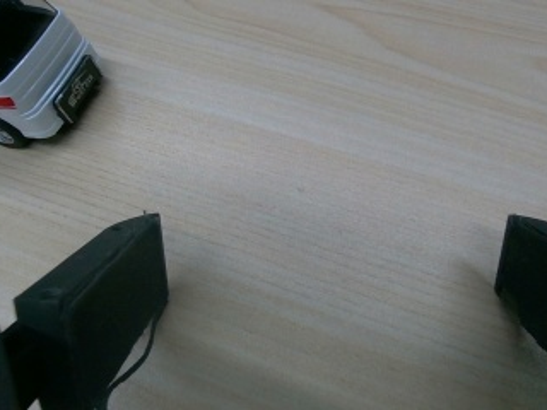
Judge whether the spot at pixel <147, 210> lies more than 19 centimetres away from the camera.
No.
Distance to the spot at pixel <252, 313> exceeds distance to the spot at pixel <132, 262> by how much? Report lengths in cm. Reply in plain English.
Looks like 3 centimetres.
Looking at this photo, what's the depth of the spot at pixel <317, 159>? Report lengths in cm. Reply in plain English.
Roughly 12 centimetres from the viewpoint.
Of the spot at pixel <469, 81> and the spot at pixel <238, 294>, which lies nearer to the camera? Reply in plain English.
That would be the spot at pixel <238, 294>.
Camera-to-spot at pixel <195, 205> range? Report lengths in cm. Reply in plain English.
About 11 centimetres from the camera.
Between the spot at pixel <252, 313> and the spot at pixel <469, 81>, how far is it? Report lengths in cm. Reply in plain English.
Somewhere around 11 centimetres.
